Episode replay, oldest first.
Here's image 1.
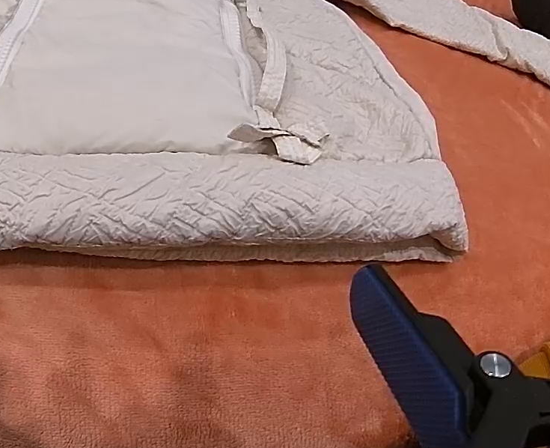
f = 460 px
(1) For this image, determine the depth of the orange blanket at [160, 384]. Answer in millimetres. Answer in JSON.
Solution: {"estimate_mm": 148}
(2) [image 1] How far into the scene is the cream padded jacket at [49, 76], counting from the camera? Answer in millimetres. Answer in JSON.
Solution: {"estimate_mm": 188}
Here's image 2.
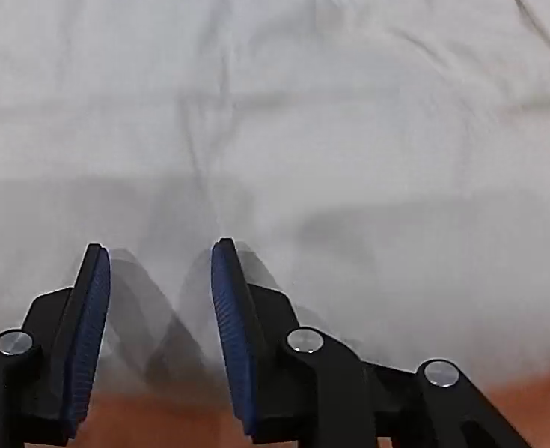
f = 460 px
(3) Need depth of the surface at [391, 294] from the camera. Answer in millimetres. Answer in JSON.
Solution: {"estimate_mm": 130}
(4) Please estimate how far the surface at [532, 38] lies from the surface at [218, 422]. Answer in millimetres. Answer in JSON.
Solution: {"estimate_mm": 196}
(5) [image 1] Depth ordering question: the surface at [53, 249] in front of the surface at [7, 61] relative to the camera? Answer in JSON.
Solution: {"estimate": true}
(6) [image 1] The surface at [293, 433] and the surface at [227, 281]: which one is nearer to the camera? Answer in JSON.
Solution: {"estimate": "surface at [293, 433]"}
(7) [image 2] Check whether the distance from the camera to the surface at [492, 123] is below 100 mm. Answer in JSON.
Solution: {"estimate": false}
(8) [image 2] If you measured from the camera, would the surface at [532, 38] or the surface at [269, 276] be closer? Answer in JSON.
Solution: {"estimate": "surface at [269, 276]"}
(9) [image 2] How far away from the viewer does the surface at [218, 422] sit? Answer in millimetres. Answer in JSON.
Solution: {"estimate_mm": 160}
